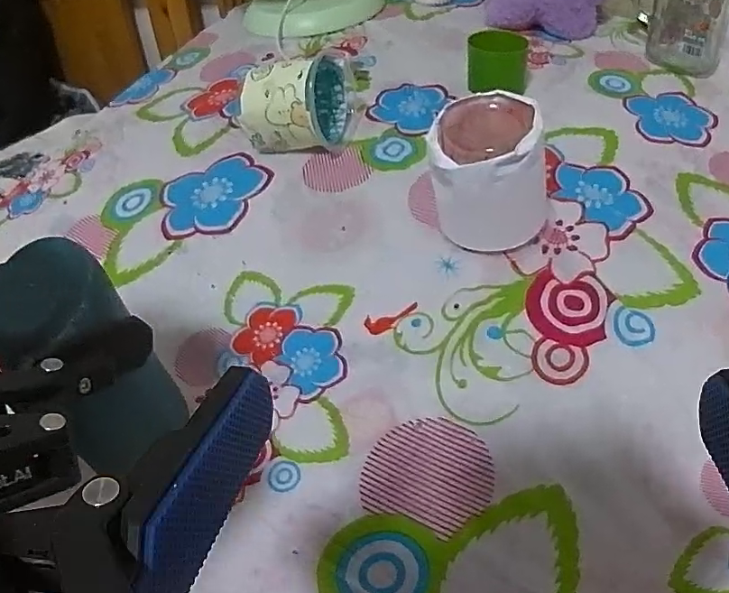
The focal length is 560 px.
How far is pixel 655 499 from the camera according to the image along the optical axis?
0.209m

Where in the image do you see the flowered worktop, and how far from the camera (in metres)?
(669,368), 0.249 metres

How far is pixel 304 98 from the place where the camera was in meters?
0.359

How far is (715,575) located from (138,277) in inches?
14.00

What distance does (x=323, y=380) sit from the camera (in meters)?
0.278

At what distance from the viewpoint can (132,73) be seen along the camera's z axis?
90.6 centimetres

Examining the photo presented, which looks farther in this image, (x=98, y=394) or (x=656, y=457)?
(x=656, y=457)

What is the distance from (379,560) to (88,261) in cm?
16.1

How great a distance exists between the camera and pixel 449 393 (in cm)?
26.3

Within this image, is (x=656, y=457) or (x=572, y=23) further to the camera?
(x=572, y=23)

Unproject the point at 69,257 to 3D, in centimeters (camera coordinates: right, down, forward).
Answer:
(-11.0, -1.0, 18.4)

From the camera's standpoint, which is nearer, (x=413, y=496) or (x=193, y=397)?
(x=413, y=496)

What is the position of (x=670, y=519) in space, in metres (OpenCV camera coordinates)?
(0.126, 0.102, 0.201)

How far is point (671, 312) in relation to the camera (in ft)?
0.886

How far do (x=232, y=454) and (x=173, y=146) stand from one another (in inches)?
15.57

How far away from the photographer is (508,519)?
218 millimetres

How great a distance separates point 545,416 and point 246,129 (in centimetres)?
28.5

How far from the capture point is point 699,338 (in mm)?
257
